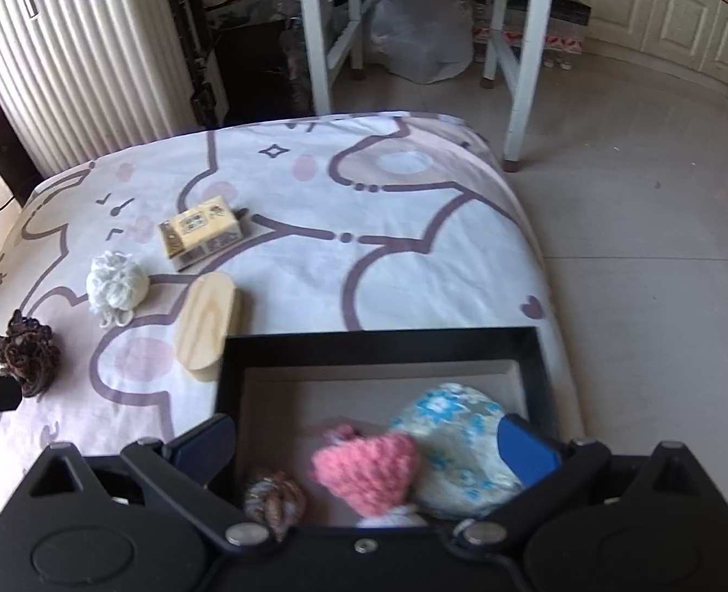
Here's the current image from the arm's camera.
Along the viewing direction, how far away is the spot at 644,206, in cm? 65.2
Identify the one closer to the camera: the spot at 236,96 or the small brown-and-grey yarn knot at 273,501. small brown-and-grey yarn knot at 273,501
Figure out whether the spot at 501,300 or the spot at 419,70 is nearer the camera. spot at 501,300
